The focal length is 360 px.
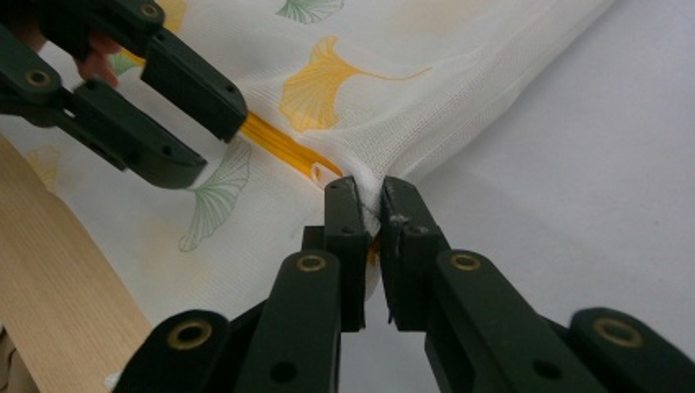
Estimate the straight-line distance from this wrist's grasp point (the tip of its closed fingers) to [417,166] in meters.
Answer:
0.023

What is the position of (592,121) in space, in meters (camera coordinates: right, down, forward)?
(0.105, -0.032, 0.150)

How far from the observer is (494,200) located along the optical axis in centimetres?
14.8

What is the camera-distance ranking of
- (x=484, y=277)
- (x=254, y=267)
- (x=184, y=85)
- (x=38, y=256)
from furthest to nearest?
(x=38, y=256) → (x=254, y=267) → (x=184, y=85) → (x=484, y=277)

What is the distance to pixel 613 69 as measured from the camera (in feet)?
0.513

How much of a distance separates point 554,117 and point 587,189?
35mm

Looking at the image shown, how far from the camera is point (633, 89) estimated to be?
0.497 ft

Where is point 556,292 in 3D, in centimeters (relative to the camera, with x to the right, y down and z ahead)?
(7.8, 3.6, 13.2)

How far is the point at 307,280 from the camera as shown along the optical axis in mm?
65

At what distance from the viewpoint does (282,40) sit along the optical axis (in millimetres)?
195

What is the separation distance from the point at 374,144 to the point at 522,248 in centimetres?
7.7

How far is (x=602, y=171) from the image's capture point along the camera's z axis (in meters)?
0.143

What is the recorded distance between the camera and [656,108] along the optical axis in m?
0.146

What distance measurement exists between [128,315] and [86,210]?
0.225 ft

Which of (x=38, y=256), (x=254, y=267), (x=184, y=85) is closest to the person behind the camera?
(x=184, y=85)

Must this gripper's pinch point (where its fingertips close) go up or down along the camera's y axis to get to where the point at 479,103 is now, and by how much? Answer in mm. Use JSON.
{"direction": "up", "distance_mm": 41}

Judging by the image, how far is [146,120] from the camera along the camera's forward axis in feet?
0.366

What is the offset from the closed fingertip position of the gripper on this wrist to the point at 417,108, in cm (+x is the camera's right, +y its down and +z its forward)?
(1.4, -3.5, 0.3)

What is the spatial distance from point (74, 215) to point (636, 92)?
11.24 inches

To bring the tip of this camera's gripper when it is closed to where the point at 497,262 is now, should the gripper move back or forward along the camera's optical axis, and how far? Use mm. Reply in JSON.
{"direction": "forward", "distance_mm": 27}

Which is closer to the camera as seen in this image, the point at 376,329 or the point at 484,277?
the point at 484,277

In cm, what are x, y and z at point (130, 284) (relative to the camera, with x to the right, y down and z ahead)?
(-10.6, 4.3, 17.3)

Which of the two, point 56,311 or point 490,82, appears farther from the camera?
point 56,311

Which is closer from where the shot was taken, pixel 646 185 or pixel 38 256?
pixel 646 185

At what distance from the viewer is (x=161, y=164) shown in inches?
4.44

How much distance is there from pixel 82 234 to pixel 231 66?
0.122 m

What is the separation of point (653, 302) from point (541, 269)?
36 millimetres
